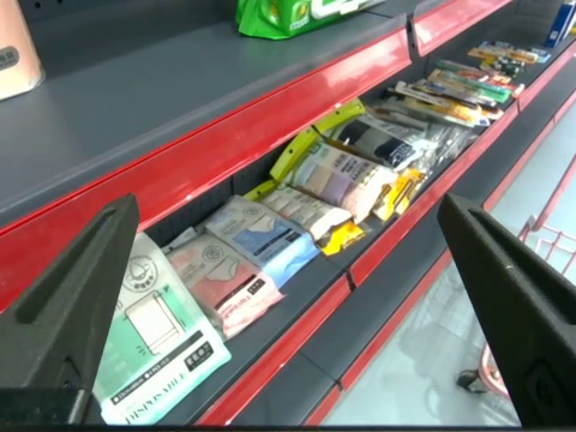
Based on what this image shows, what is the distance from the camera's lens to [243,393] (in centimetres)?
57.0

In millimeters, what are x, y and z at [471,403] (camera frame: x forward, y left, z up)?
(1058, -482, -499)

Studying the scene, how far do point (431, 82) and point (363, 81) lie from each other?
96.5 centimetres

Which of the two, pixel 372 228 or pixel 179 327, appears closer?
pixel 179 327

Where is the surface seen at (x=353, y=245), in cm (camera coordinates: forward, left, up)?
(76.0, -12.3, -5.8)

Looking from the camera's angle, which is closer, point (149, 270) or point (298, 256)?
point (149, 270)

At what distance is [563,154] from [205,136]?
83.91 inches

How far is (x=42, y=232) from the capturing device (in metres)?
0.20

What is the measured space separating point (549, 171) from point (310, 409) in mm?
1579

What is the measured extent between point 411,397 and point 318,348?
289mm

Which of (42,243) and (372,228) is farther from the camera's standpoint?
(372,228)

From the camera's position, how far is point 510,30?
1.54 m

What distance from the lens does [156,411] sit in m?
0.49

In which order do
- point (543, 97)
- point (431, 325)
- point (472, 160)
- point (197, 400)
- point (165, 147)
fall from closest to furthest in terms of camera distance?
point (165, 147) → point (197, 400) → point (472, 160) → point (431, 325) → point (543, 97)

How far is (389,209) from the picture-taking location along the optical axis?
2.645 feet

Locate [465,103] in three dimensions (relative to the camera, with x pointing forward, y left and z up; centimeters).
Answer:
(110.3, -47.8, 30.4)

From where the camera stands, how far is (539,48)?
1437 millimetres

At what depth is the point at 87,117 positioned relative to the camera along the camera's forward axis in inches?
10.31

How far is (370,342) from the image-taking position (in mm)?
1029

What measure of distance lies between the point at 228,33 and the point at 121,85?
0.467ft

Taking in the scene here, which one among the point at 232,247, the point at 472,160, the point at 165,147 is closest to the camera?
the point at 165,147

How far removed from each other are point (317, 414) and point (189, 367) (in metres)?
0.52

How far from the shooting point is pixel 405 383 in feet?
3.53
